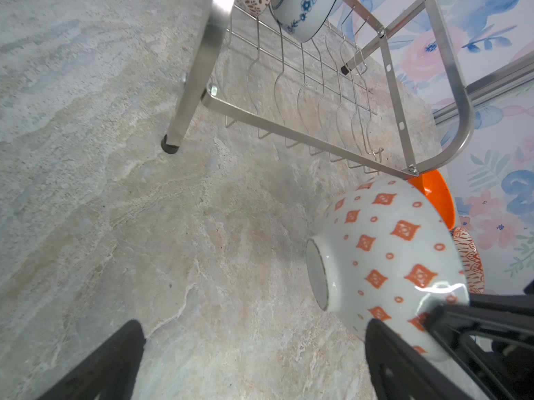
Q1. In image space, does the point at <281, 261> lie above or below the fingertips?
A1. above

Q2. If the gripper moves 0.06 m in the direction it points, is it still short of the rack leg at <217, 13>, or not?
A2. yes

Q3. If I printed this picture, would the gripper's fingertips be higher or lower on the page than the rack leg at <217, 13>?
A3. lower

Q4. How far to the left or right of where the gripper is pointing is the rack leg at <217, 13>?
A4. left: 0.019 m

